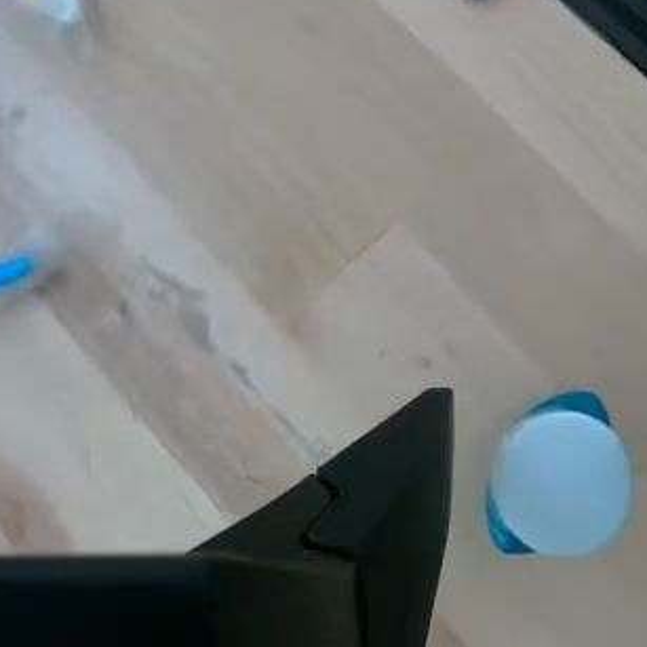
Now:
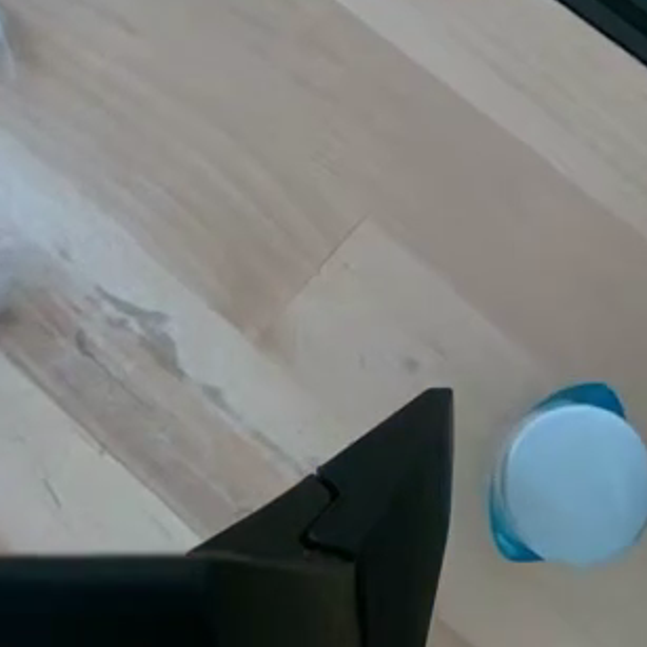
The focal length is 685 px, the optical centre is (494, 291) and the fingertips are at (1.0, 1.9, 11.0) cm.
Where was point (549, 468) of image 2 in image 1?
[540, 468]
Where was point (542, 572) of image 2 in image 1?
[533, 564]
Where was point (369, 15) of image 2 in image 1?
[421, 31]
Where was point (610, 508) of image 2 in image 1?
[593, 507]
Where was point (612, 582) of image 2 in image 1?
[598, 582]
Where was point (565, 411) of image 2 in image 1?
[557, 417]
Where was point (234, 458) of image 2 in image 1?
[251, 431]
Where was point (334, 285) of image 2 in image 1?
[359, 280]
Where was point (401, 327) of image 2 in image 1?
[417, 325]
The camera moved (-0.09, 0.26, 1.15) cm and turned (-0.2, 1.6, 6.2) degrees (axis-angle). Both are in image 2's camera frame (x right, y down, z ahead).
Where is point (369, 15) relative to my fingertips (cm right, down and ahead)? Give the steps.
In image 1: (421, 31)
Lens distortion: small
With the camera's turn undone = (421, 31) rotated by (0.2, -1.6, -6.2) degrees = (374, 38)
Parallax in y = 38 - 15 = 23 px
Pixels from centre = 38 - 291 = -253 px
Depth = (focal length × move down - pixels from centre × move ahead) / parallax = (685 × 0.26 - (-253) × 1.15) / 23 = (178.1 - (-290.95)) / 23 = 469.05 / 23 = 20.4 cm
Right of the camera = (x - centre x) × depth / focal length = (369 - 494) × 20.4 / 685 = -3.7 cm
Down from the camera = (y - centre y) × depth / focal length = (15 - 291) × 20.4 / 685 = -8.2 cm
Offset = (right, down, depth) - fingertips = (-3.7, -8.2, 20.4) - (1.0, 1.9, 11.0) = (-4.7, -10.1, 9.4) cm
Would closing now pinch that exact spot? no
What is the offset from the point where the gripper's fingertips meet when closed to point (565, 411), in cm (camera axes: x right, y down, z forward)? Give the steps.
In image 1: (557, 417)
Lens distortion: small
With the camera's turn undone = (557, 417) rotated by (0.2, -1.6, -6.2) degrees = (551, 408)
Parallax in x = 551 - 565 = -14 px
Pixels from centre = 551 - 494 = 57 px
Depth = (focal length × move right - pixels from centre × move ahead) / parallax = (685 × (-0.09) - 57 × 1.15) / (-14) = (-61.65 - 65.55) / (-14) = -127.2 / (-14) = 9.1 cm
Right of the camera = (x - centre x) × depth / focal length = (565 - 494) × 9.1 / 685 = 0.9 cm
Down from the camera = (y - centre y) × depth / focal length = (411 - 291) × 9.1 / 685 = 1.6 cm
Offset = (right, down, depth) - fingertips = (0.9, 1.6, 9.1) - (1.0, 1.9, 11.0) = (-0.1, -0.3, -1.9) cm
Would closing now pinch that exact spot? yes
